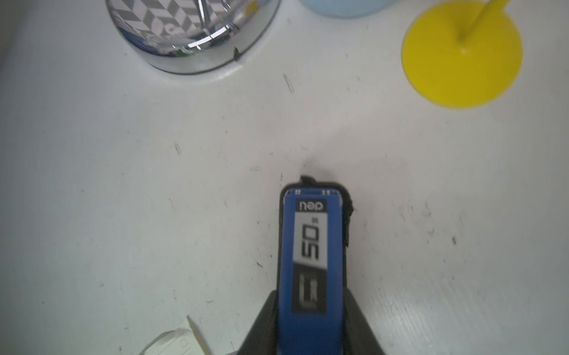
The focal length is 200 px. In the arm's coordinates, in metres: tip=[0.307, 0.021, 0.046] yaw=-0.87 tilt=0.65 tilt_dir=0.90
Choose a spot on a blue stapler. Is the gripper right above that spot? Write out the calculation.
Blue stapler: pixel (310, 234)
Spot straight below the gripper: (306, 298)
Offset right in the image ≈ 0.004 m
Offset up in the image ≈ 0.029 m
Image right, in the arm's axes = (cos(yaw), sin(yaw)) = (cos(-0.87), sin(-0.87)) = (0.645, -0.764)
Image up, in the arm's axes = (-sin(yaw), cos(yaw)) = (0.764, 0.645)
Move = offset right × image right + offset up × image up = 0.004 × (0.645, -0.764) + 0.029 × (0.764, 0.645) = (0.025, 0.016) m
Target = tip + move = (0.307, 0.021) + (0.025, 0.016) = (0.332, 0.037) m
Distance to move = √(0.025² + 0.016²) = 0.030 m
Lined up (within 0.02 m)? 0.030 ≥ 0.02, so no
